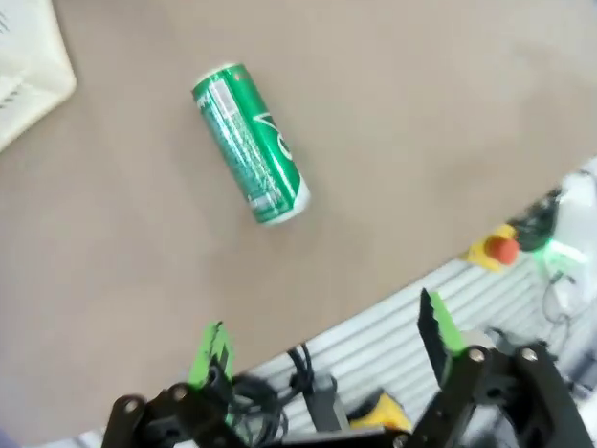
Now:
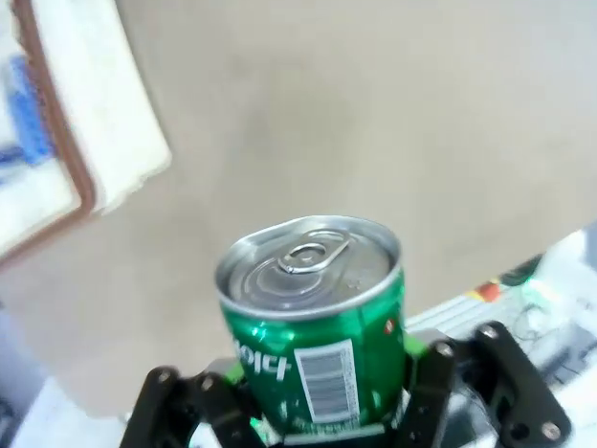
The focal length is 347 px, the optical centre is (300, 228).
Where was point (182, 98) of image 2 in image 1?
[86, 22]
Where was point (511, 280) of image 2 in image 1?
[528, 245]
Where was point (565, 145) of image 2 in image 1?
[551, 51]
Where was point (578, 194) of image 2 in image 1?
[582, 112]
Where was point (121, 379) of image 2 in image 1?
[40, 396]
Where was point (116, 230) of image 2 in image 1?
[15, 186]
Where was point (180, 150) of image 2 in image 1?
[81, 77]
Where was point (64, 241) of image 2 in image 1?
out of view
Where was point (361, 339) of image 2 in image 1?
moved
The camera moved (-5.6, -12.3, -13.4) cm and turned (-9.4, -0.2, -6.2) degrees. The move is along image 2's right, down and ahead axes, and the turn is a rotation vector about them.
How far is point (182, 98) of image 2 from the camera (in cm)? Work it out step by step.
Match in image 1: (86, 22)
Lens distortion: too large to triangulate
Depth: about 35.3 cm
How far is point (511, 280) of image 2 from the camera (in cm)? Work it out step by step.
Match in image 1: (528, 245)
Lens distortion: too large to triangulate
Depth: about 63.3 cm
